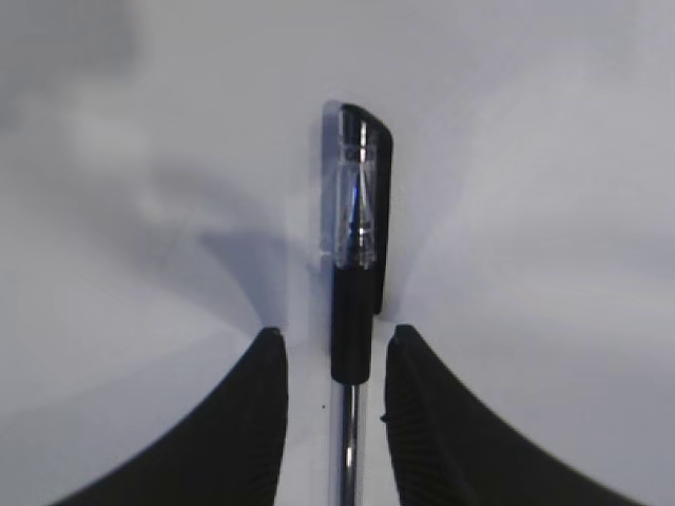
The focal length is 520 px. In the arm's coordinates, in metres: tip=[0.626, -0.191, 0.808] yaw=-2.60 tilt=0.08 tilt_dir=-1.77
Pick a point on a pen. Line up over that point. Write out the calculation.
Pen: at (357, 211)
Spot straight below the gripper: (332, 325)
Error right in the picture ≈ 0.005 m
Error up in the picture ≈ 0.028 m
Picture right, in the arm's axes = (cos(yaw), sin(yaw)) = (cos(-2.60), sin(-2.60)) = (-0.857, -0.516)
Picture up, in the arm's axes = (-sin(yaw), cos(yaw)) = (0.516, -0.857)
Move = error right × picture right + error up × picture up = 0.005 × (-0.857, -0.516) + 0.028 × (0.516, -0.857) = (0.010, -0.027) m
Goal = tip + move = (0.626, -0.191) + (0.010, -0.027) = (0.636, -0.218) m
Length of the move = √(0.010² + (-0.027)²) = 0.029 m
Lined up before moving (within 0.02 m)? 0.029 ≥ 0.02, so no
